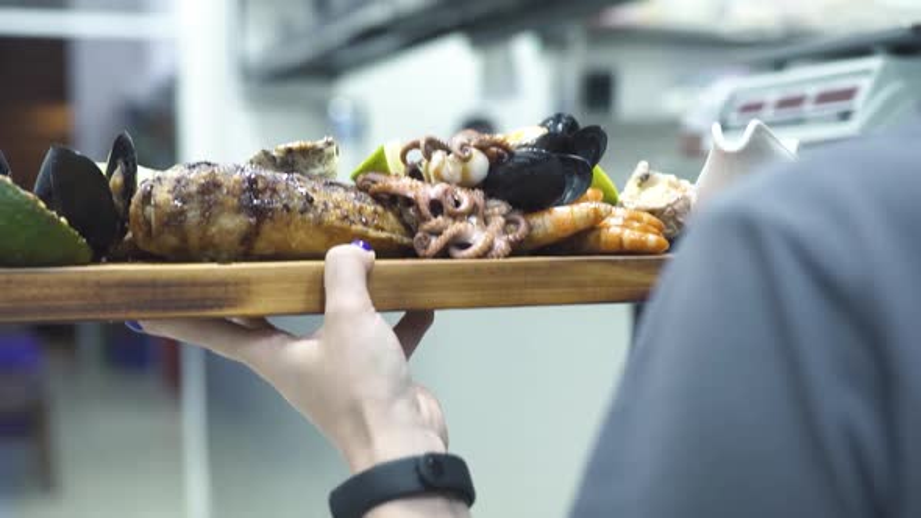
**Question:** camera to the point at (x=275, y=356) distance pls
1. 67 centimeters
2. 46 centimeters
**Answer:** 1

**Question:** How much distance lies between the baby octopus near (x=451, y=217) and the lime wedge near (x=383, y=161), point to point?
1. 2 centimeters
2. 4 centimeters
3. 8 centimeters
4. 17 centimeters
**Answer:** 3

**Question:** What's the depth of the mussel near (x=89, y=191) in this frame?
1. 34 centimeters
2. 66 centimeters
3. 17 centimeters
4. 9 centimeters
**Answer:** 2

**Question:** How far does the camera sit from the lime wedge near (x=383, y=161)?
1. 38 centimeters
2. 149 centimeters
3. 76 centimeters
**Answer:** 3

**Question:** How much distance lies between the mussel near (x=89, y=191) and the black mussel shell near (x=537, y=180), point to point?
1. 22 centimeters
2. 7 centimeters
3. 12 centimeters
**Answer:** 1

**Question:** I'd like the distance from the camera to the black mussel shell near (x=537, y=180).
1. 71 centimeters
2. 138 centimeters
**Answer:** 1

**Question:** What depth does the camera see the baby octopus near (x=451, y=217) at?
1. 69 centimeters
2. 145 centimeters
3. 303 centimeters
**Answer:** 1

